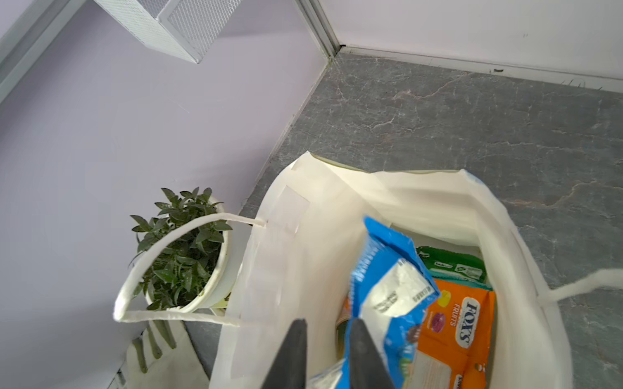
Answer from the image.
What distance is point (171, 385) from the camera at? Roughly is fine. Approx. 53 centimeters.
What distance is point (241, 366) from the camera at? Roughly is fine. Approx. 20 centimeters.
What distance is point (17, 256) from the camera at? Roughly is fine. Approx. 42 centimeters.
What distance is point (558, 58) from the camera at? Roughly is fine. Approx. 38 centimeters.
